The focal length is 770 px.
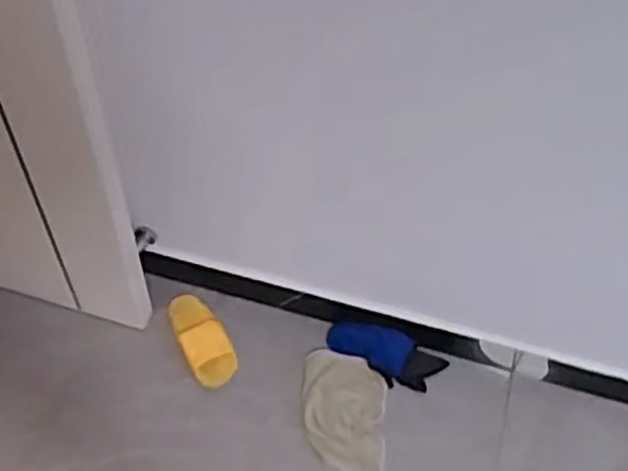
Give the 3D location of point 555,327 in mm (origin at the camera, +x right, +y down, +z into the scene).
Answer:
(409, 156, 1295)

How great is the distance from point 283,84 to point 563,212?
426mm

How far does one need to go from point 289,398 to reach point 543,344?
0.467 meters

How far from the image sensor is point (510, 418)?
140.4 centimetres

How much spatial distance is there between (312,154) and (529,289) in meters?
0.432

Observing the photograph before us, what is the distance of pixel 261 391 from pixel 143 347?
26.0 centimetres

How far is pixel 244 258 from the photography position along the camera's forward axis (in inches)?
56.15

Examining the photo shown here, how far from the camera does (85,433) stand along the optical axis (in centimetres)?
143.2

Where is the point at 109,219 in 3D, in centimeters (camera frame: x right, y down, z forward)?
(-35.3, -2.8, 132.7)

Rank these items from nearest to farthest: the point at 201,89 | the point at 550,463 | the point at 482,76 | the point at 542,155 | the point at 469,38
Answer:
the point at 469,38, the point at 482,76, the point at 542,155, the point at 201,89, the point at 550,463

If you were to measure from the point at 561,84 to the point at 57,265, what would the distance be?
1.005 meters

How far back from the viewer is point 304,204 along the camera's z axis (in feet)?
3.968

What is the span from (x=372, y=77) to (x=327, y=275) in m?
0.604

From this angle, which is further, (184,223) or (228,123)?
(184,223)

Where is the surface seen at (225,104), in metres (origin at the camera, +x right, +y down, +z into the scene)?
(-0.121, -0.178, 1.056)

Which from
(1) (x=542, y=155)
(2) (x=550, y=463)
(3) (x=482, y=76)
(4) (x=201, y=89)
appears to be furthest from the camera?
(2) (x=550, y=463)

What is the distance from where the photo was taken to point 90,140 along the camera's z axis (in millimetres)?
1204

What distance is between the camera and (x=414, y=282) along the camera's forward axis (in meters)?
1.324

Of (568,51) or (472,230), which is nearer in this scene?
(568,51)

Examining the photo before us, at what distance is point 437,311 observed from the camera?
53.89 inches

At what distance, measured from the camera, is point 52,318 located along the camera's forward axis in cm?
155.4

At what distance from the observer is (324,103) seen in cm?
93.0

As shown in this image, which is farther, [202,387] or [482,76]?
[202,387]
